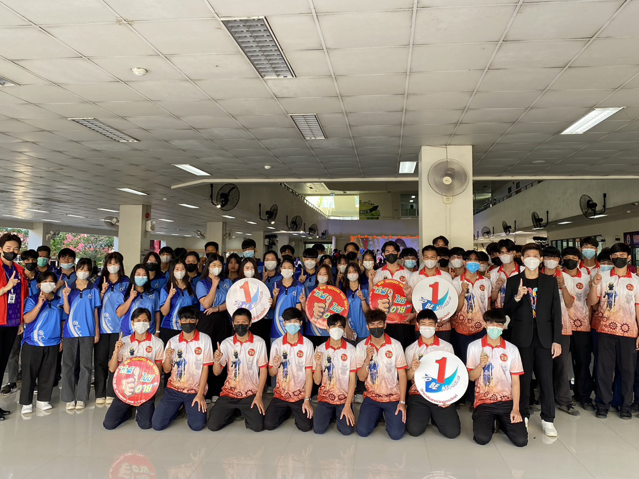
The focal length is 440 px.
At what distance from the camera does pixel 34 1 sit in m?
2.90

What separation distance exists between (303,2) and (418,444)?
342cm

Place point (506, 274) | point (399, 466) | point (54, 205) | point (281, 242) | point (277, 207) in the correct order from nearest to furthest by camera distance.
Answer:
point (399, 466), point (506, 274), point (54, 205), point (277, 207), point (281, 242)

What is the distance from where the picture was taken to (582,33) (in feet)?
10.4

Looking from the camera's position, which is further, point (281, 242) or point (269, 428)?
point (281, 242)

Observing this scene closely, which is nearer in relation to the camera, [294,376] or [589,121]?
[294,376]

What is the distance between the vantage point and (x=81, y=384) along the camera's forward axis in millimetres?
4551

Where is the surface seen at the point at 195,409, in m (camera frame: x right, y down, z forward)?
(-1.09, 1.49, 3.90)

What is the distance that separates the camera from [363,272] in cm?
505

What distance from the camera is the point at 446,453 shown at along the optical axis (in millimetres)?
3447

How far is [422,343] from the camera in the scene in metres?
3.90

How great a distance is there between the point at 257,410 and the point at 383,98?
128 inches

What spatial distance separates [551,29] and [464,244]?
3.70 metres

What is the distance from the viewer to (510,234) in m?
20.7

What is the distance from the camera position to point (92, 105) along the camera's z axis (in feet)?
15.8

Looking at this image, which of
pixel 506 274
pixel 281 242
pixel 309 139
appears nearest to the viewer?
pixel 506 274

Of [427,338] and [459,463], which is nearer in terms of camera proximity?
[459,463]

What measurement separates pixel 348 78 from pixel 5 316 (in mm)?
4062

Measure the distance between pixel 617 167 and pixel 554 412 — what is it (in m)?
5.60

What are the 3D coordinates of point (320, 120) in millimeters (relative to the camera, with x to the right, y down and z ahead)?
(14, -1427, 5299)

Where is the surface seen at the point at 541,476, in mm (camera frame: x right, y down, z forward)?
(1562, 1662, 3079)

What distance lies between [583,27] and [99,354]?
17.1ft

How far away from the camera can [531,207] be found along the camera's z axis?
15868 mm
